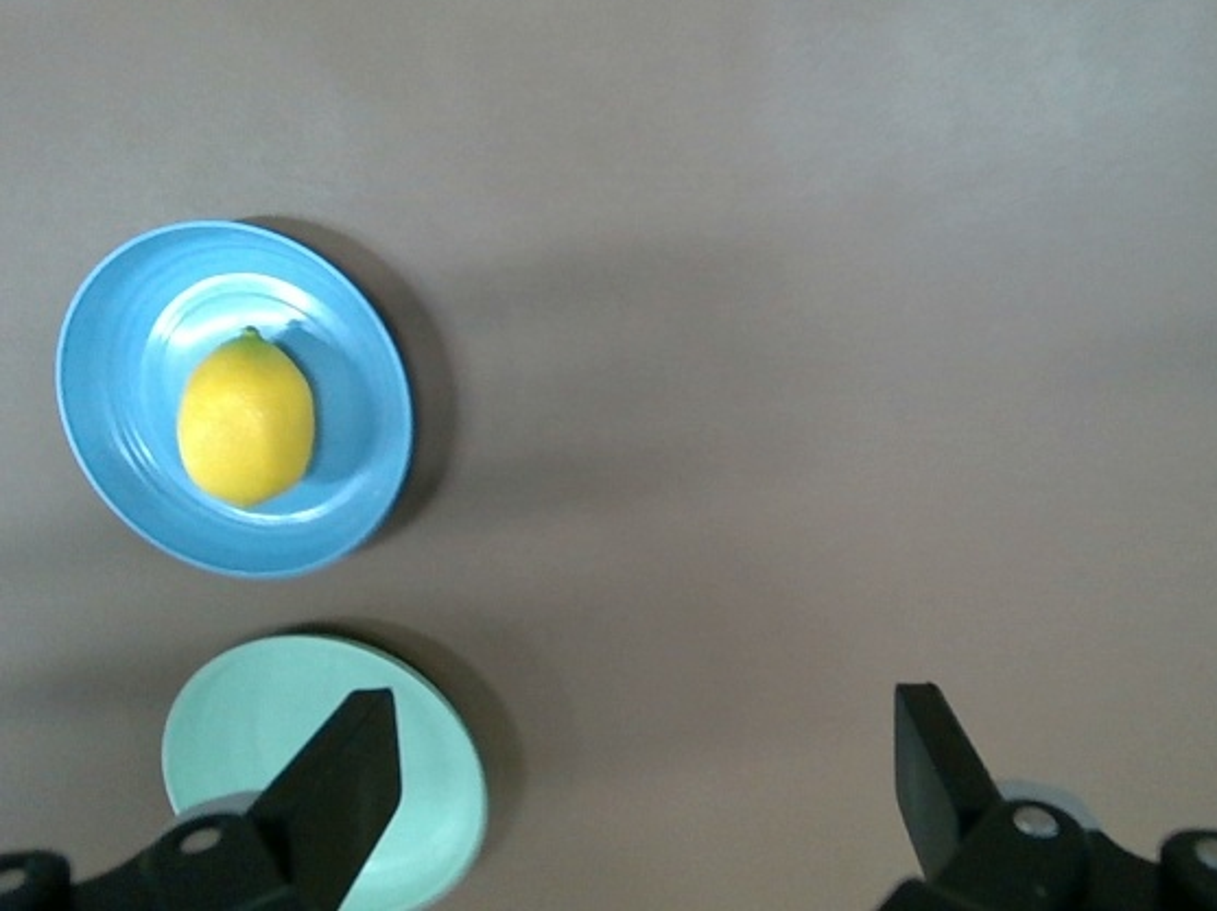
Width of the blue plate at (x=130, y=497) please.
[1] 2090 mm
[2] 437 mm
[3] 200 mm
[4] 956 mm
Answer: 3
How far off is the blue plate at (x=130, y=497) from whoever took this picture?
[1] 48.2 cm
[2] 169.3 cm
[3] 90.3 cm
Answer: 1
